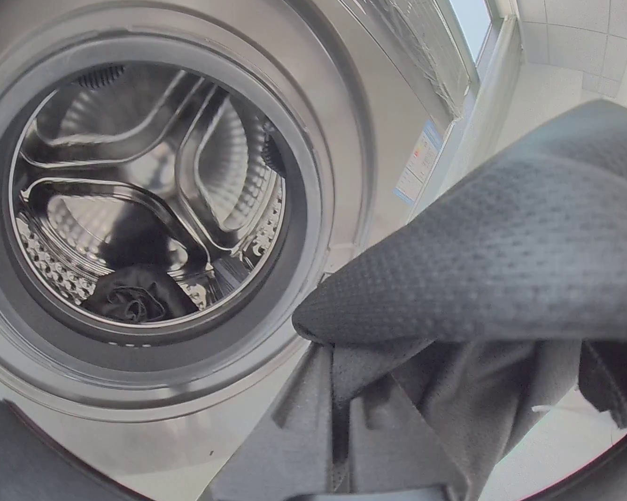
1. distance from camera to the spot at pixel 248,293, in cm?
Close to 31.9 cm.
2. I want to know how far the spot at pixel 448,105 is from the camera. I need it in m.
That's 0.262 m.
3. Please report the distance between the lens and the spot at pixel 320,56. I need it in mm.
161 mm, roughly.
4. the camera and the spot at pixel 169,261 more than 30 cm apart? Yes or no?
Yes
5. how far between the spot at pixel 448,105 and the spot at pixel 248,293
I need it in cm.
36.8 cm
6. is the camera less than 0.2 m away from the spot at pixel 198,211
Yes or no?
No
